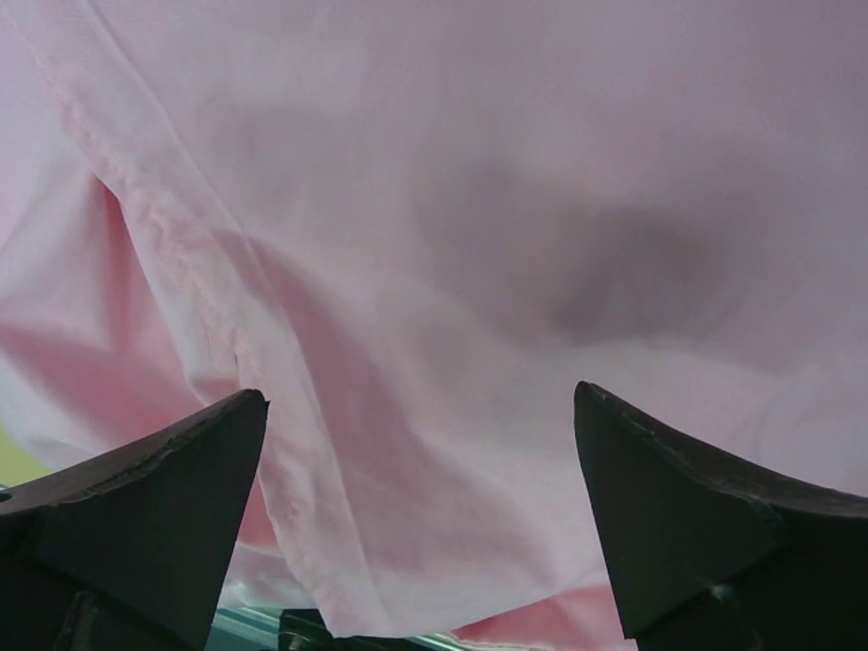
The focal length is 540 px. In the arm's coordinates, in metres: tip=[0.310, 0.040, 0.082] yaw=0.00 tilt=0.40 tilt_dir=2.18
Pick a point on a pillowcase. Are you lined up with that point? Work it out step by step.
Pillowcase: at (514, 163)
Going straight down, the gripper lands at: (444, 336)
Gap right in the image ≈ 0.019 m
Gap up in the image ≈ 0.057 m
Image right, in the arm's axes = (cos(yaw), sin(yaw)) = (cos(0.00), sin(0.00)) = (1.000, 0.000)
Image up, in the arm's axes = (-sin(yaw), cos(yaw)) = (0.000, 1.000)
Move = gap right × image right + gap up × image up = 0.019 × (1.000, 0.000) + 0.057 × (0.000, 1.000) = (0.019, 0.057) m
New position = tip + move = (0.310, 0.040) + (0.019, 0.057) = (0.329, 0.097) m
Distance to move = √(0.019² + 0.057²) = 0.060 m
Lined up (within 0.02 m)? 0.060 ≥ 0.02, so no
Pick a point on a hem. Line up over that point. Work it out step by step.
Hem: at (178, 258)
Going straight down, the gripper lands at: (444, 336)
Gap right in the image ≈ -0.095 m
Gap up in the image ≈ 0.020 m
Image right, in the arm's axes = (cos(yaw), sin(yaw)) = (cos(0.00), sin(0.00)) = (1.000, 0.000)
Image up, in the arm's axes = (-sin(yaw), cos(yaw)) = (0.000, 1.000)
Move = gap right × image right + gap up × image up = -0.095 × (1.000, 0.000) + 0.020 × (0.000, 1.000) = (-0.095, 0.020) m
New position = tip + move = (0.310, 0.040) + (-0.095, 0.020) = (0.215, 0.060) m
Distance to move = √((-0.095)² + 0.020²) = 0.097 m
Lined up to begin with (within 0.02 m)? 0.097 ≥ 0.02, so no
